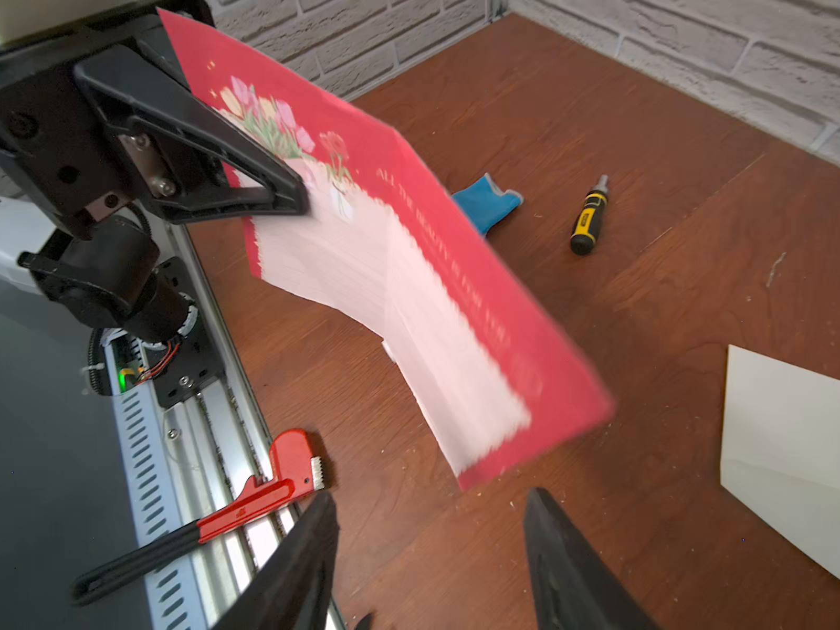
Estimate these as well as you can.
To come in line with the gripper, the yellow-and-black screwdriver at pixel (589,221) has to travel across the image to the left.
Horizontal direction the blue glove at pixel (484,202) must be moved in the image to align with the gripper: left.
